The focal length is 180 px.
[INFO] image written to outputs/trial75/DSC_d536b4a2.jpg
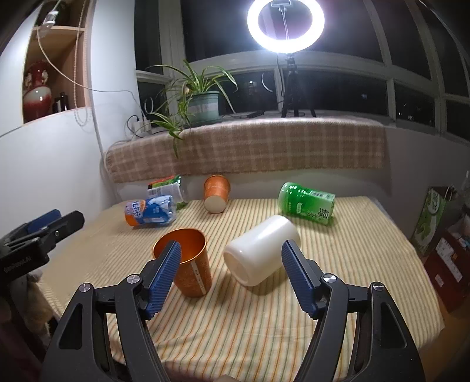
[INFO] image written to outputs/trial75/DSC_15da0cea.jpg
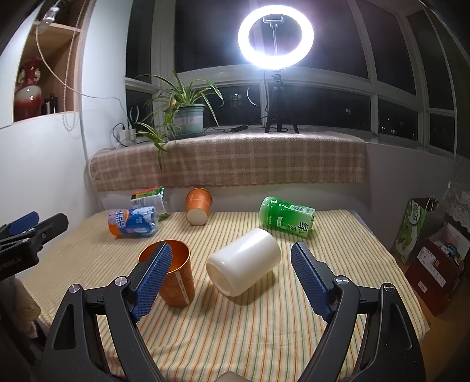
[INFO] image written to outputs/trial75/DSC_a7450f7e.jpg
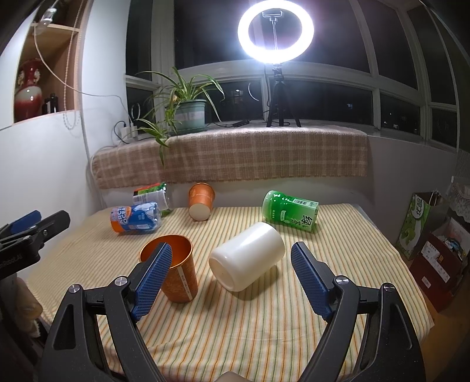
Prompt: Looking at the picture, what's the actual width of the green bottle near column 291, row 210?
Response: roughly 0.063 m

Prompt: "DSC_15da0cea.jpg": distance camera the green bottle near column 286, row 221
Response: It's roughly 0.360 m from the lens.

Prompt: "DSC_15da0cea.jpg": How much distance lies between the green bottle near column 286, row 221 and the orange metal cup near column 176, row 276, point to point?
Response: roughly 0.250 m

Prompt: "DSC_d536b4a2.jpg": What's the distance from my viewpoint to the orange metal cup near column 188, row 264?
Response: The depth is 0.191 m.

